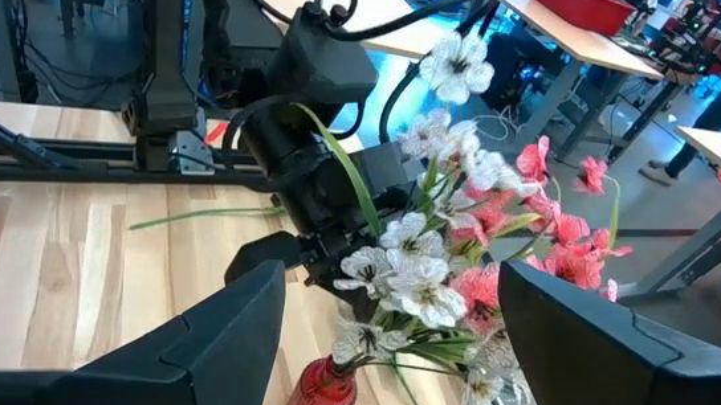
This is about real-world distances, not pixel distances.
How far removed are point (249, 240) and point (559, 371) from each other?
1.928ft

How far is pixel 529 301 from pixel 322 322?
0.503 m

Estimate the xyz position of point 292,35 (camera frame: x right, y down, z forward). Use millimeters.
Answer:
(-45, -111, 286)

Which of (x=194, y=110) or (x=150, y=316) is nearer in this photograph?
(x=150, y=316)

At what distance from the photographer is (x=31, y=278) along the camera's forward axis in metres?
0.487

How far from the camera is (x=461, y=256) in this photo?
0.238 meters

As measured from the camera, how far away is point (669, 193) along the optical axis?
345.0cm

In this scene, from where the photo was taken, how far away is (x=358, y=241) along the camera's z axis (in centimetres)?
31.0

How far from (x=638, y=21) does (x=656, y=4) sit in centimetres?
26.0

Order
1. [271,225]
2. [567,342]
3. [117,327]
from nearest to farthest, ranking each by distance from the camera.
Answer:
[567,342] < [117,327] < [271,225]

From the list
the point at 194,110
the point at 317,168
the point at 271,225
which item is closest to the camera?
the point at 317,168

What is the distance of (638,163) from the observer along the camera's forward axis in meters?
3.707

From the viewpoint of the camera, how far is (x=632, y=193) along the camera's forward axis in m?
3.231

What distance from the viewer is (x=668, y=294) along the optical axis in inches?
93.60

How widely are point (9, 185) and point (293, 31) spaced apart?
51.9 centimetres

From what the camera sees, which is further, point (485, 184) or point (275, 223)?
point (275, 223)

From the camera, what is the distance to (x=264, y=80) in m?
0.325

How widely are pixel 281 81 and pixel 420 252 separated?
154 mm

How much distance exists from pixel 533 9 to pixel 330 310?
2805 mm

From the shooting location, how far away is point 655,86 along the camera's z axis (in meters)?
3.384

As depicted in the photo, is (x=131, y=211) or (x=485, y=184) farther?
(x=131, y=211)

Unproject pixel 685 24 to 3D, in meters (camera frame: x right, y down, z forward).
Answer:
(2.236, -1.224, 2.934)

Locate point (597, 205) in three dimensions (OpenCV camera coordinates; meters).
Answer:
(1.599, 0.022, 2.889)
